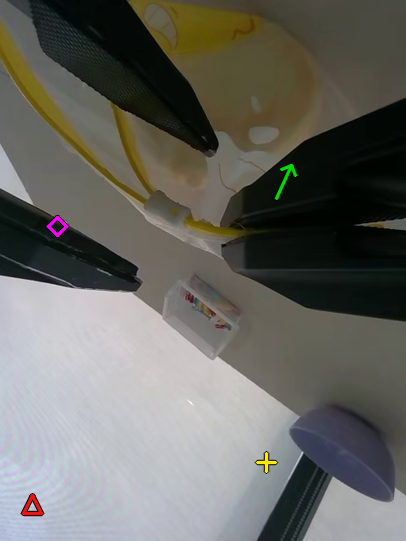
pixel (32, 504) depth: 649 millimetres
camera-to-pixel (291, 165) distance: 66 millimetres
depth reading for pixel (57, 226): 80 millimetres
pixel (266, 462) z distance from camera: 801 millimetres
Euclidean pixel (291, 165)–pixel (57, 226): 55 millimetres
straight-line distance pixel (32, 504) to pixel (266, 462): 507 millimetres
